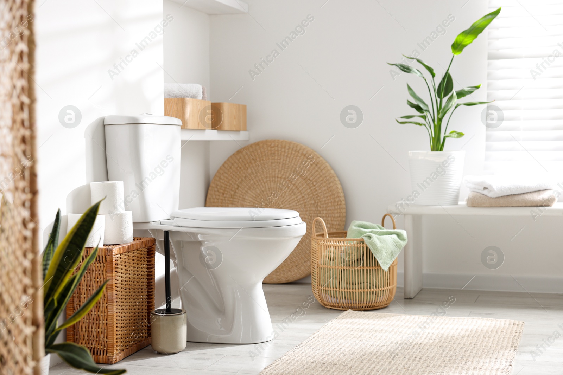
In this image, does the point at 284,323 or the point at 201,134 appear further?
the point at 201,134

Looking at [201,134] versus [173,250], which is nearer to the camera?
[173,250]

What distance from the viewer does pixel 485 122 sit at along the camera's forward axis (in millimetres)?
2771

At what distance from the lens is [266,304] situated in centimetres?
208

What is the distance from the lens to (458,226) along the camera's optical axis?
2.82 meters

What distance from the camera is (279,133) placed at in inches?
122

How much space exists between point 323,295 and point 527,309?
835 mm

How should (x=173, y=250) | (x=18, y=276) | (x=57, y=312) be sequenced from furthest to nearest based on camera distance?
(x=173, y=250)
(x=57, y=312)
(x=18, y=276)

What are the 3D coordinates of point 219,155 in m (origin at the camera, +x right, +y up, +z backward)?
(-0.34, 0.17, -3.17)

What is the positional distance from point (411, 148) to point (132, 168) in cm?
142

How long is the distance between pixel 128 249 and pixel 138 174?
0.96 feet

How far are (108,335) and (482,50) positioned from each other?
2.07 meters

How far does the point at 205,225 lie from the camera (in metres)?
1.94

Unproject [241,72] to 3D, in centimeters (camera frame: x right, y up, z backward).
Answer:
(-21, 61, -314)

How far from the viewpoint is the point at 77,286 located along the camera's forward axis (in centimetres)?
180

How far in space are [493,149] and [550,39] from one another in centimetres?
55

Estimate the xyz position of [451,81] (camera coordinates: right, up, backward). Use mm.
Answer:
(736, 457, -2553)

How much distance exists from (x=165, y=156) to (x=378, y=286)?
1.02 meters

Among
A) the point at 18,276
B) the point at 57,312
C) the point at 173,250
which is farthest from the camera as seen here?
the point at 173,250

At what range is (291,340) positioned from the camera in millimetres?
2023

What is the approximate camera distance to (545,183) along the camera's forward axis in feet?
8.07

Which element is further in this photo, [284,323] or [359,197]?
[359,197]

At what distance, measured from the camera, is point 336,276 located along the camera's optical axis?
8.08 feet
